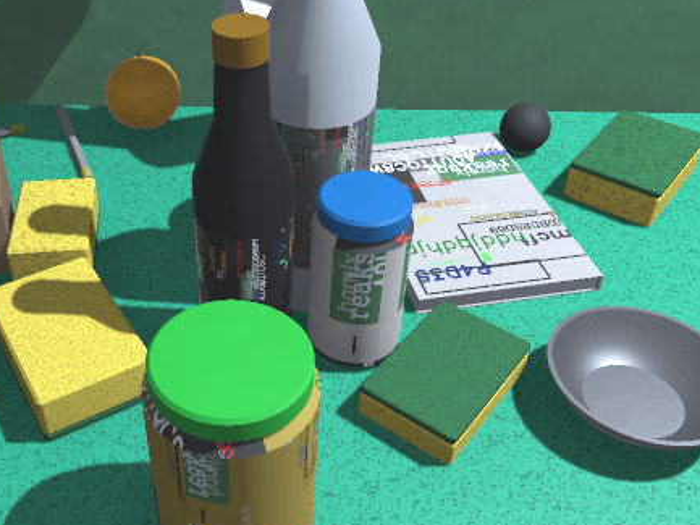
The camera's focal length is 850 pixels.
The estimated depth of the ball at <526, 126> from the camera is 747 millimeters.
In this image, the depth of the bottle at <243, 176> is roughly 456 millimeters.
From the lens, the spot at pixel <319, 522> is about 474 millimeters away.
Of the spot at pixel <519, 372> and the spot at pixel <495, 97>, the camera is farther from the spot at pixel <495, 97>.
